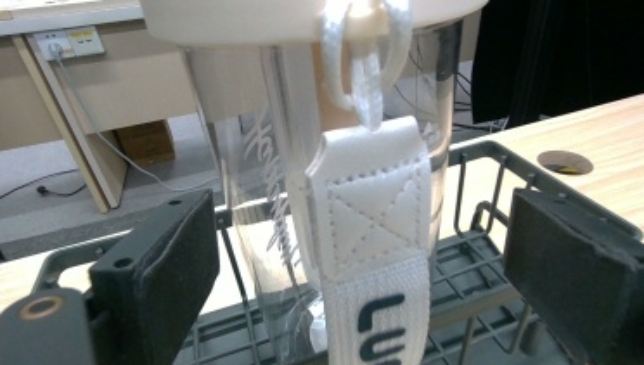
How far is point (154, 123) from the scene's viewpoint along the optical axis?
1768mm

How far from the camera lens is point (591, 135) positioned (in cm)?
41.5

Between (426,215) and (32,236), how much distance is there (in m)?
1.778

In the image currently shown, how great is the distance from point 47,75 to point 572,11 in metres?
1.687

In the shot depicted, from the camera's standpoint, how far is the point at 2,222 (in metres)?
1.540

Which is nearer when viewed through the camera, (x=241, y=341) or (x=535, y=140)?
(x=241, y=341)

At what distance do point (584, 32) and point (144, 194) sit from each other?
1.730 m

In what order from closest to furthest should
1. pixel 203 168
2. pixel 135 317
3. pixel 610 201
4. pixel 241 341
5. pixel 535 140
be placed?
pixel 135 317 → pixel 241 341 → pixel 610 201 → pixel 535 140 → pixel 203 168

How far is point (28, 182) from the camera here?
178.8 centimetres

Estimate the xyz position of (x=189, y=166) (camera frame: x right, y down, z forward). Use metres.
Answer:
(-0.627, -0.074, 1.800)

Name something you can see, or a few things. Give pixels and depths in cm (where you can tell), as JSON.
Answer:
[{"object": "clear bottle", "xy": [312, 189]}, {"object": "white strap", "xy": [373, 260], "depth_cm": 8.0}]

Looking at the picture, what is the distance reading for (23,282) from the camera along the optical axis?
0.996 ft

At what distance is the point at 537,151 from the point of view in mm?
397

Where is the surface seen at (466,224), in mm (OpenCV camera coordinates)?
(131, 38, 337)

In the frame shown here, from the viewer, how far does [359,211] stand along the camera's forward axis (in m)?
0.063

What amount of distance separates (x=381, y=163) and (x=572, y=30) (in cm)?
143.9

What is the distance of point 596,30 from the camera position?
110.8cm

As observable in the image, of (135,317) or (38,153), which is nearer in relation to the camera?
(135,317)
